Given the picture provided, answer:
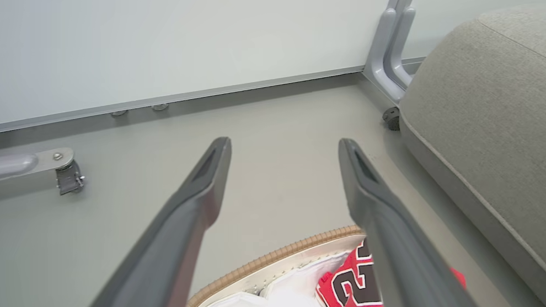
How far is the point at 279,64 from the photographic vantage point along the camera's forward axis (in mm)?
626

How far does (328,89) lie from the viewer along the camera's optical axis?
0.766m

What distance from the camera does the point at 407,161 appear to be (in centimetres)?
61.2

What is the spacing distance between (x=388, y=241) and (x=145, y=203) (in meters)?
0.510

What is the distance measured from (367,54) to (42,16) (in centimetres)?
69.2

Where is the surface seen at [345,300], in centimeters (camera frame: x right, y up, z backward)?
(8.8, -17.9, -33.6)

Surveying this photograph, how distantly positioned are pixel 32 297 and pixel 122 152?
27.9cm

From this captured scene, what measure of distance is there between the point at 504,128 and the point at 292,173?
36.0 centimetres

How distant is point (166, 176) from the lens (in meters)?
0.541

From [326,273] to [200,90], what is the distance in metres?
0.448

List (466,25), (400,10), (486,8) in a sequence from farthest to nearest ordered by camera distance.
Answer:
(486,8) → (400,10) → (466,25)

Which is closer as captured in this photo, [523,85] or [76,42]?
[523,85]

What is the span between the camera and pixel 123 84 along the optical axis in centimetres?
52.2

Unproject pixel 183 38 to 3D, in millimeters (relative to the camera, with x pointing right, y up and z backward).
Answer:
(-170, 220, -498)

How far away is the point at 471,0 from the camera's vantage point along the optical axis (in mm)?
691

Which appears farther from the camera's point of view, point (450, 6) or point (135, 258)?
point (450, 6)

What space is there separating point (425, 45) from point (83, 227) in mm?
950

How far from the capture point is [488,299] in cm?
43.6

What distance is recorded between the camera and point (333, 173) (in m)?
0.575

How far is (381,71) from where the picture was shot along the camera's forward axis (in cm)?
70.7

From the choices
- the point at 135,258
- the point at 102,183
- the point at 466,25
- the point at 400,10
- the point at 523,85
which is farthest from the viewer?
the point at 400,10

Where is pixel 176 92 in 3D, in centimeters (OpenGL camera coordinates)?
(-21.0, 13.4, -58.2)

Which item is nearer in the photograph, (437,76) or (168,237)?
(168,237)
